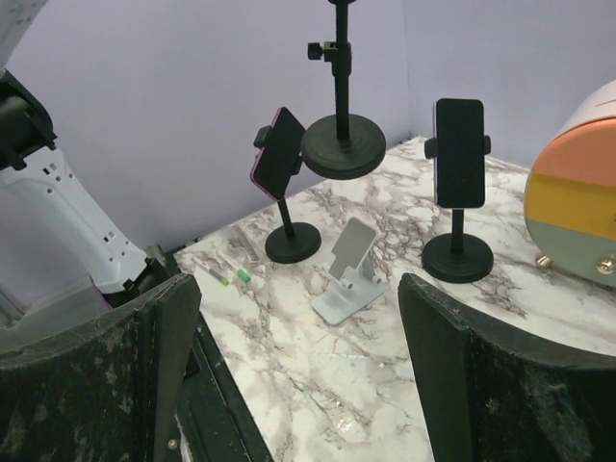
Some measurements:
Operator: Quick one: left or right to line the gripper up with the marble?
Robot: Right.
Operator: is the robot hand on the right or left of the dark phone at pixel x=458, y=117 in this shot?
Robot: Left.
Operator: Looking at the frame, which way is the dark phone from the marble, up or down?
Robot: Up.
